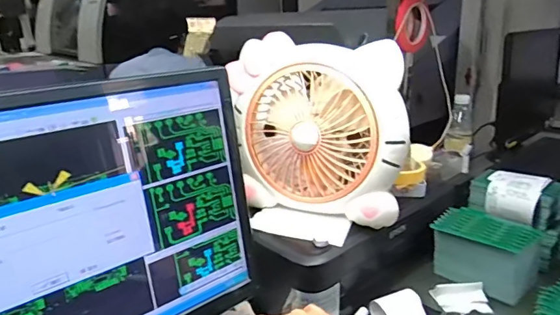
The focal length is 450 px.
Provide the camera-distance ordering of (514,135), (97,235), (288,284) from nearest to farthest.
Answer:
(97,235) → (288,284) → (514,135)

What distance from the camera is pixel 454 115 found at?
3.597 feet

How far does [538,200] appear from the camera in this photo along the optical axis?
2.368 feet

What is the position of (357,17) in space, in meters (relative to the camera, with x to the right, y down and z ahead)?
(0.279, -0.502, 1.622)

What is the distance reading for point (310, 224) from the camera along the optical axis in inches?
25.89

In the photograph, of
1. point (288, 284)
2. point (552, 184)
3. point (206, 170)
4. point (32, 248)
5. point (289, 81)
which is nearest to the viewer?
point (32, 248)

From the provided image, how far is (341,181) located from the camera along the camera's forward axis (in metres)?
0.63

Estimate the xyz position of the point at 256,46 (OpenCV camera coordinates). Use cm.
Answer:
(-3.4, -16.0, 65.1)

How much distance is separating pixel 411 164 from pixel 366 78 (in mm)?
258

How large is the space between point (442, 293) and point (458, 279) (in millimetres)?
61

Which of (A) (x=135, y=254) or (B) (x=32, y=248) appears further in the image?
(A) (x=135, y=254)

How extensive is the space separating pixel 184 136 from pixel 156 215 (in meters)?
0.09

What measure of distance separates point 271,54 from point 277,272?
0.30 metres

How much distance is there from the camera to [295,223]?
662 mm

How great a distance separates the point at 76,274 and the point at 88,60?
2.35 metres

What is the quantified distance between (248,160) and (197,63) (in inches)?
48.54

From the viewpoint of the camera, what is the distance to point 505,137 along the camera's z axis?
4.040 ft

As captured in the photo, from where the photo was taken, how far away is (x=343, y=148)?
2.000ft

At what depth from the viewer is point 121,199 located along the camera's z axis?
18.77 inches

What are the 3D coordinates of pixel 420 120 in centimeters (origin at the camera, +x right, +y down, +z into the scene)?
(57.8, -15.1, 185.1)

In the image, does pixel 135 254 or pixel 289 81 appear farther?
pixel 289 81

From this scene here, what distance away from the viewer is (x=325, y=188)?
2.117ft

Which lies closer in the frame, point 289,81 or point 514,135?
point 289,81
